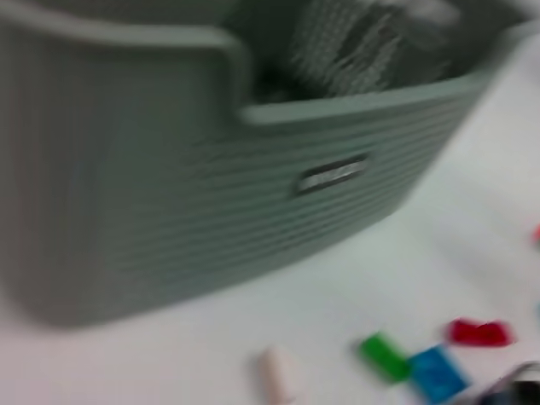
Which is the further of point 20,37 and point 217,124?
point 217,124

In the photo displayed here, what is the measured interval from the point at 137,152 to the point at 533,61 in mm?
867

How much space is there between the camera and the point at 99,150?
194mm

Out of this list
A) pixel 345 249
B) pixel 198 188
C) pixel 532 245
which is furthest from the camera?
pixel 532 245

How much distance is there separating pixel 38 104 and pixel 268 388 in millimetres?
203

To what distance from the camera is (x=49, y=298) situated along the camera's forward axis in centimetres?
26.9

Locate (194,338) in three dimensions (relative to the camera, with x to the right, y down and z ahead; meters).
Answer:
(-0.045, 0.083, 0.314)

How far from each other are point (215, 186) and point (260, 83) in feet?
1.066

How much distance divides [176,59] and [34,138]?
69 millimetres

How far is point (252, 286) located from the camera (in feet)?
1.173

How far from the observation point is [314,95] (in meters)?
0.522

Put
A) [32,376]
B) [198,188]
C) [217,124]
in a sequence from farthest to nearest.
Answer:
[32,376], [198,188], [217,124]

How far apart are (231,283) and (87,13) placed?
0.252 meters

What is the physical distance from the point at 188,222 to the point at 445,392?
20.7 cm

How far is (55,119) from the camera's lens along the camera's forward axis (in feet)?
0.621

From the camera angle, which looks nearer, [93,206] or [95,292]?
[93,206]

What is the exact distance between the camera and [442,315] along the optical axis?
40.1cm

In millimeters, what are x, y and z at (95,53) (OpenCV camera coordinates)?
(-55, -47, 166)

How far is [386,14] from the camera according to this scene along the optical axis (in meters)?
0.457

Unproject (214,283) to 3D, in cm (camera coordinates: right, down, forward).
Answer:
(-3.5, 5.1, 32.3)

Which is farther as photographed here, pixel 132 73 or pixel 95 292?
pixel 95 292

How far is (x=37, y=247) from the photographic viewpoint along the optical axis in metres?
0.246

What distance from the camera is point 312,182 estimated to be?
11.44 inches
